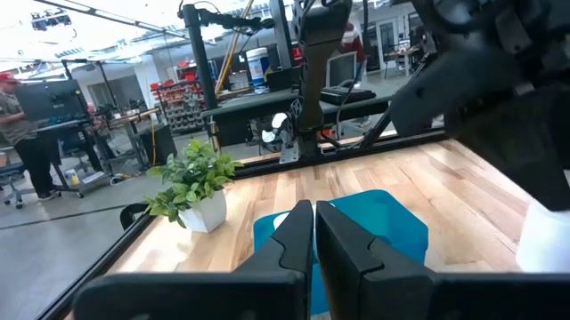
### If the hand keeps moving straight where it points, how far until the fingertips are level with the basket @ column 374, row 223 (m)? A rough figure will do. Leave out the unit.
0.22

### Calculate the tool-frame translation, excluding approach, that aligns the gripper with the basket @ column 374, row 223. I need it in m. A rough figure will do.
right by 0.10 / down by 0.14

